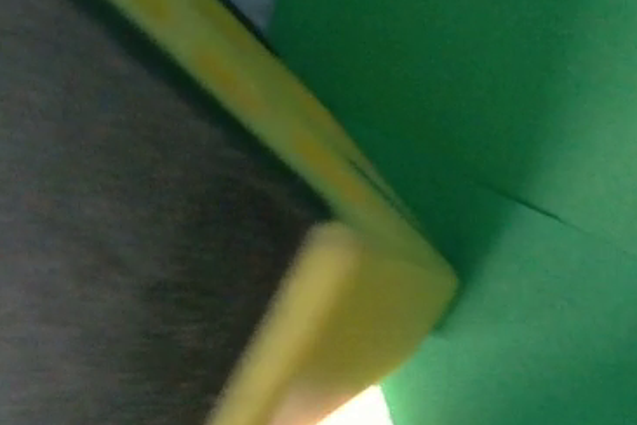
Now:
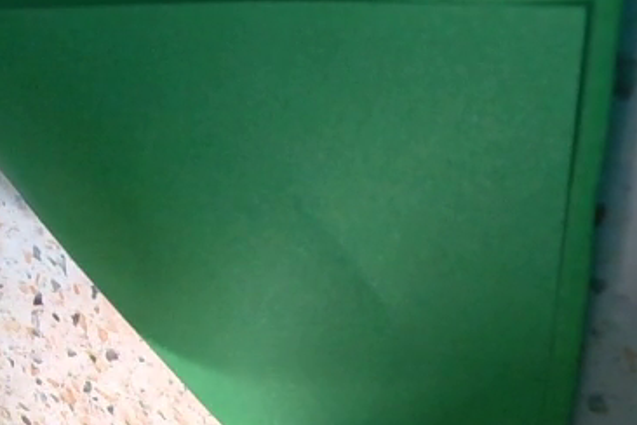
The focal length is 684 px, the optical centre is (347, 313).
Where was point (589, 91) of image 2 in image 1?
out of view
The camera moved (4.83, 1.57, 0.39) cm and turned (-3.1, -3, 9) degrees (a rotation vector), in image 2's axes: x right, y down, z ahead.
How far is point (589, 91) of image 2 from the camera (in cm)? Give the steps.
Same point in image 1: out of view, so can't triangulate
Estimated depth ~ 5.3 cm
